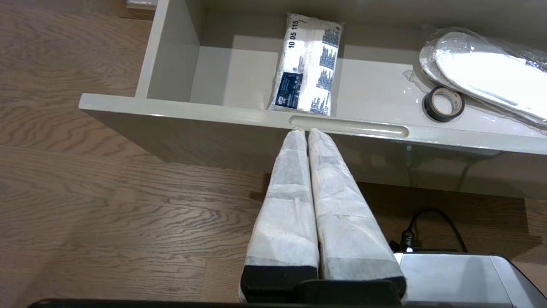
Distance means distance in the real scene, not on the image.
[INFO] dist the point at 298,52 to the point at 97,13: 981 mm
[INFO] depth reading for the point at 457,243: 809 mm
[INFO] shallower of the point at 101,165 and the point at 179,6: the point at 179,6
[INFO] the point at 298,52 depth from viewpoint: 525 mm
